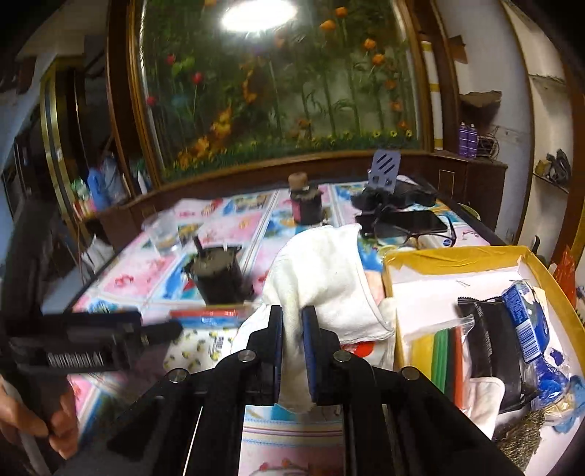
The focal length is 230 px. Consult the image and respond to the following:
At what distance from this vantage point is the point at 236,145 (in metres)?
1.266

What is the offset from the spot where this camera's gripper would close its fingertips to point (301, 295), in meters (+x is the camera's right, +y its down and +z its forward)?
(0.006, -0.013, -0.007)

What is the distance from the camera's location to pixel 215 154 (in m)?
1.274

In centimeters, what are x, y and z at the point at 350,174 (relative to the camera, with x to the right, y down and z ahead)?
(36.5, -45.8, 122.9)

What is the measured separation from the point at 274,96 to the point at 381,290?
1.308 metres

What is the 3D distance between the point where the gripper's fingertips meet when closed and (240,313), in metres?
0.085

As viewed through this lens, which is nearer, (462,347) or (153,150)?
(462,347)

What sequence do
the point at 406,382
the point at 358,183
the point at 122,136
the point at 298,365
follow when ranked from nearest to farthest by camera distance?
the point at 406,382 → the point at 298,365 → the point at 358,183 → the point at 122,136

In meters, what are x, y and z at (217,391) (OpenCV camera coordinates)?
(-0.022, 0.042, 0.057)

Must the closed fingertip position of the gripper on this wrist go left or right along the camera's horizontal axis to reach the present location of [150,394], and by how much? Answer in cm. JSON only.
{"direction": "left", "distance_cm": 4.6}

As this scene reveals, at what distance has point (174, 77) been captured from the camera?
3.212 feet

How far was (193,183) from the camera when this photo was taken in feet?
4.286

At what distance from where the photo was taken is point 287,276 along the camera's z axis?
127 millimetres

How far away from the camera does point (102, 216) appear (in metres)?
1.288

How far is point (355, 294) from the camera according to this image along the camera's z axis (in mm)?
128

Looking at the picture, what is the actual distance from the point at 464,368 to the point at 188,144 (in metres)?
1.608

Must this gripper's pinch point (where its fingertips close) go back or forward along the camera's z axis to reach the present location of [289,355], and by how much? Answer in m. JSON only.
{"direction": "back", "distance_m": 0.027}

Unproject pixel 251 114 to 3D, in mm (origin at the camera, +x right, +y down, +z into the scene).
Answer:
(-225, -830, 1147)

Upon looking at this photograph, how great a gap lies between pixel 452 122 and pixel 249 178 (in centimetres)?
140.4

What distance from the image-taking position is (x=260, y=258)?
348mm

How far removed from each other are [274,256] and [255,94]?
119.8 cm

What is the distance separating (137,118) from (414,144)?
5.989 feet

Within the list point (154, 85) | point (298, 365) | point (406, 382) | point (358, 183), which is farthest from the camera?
point (154, 85)

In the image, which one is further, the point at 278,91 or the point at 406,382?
the point at 278,91

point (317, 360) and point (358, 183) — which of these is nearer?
point (317, 360)

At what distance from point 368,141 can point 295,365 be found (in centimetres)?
138.9

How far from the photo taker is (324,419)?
13.9cm
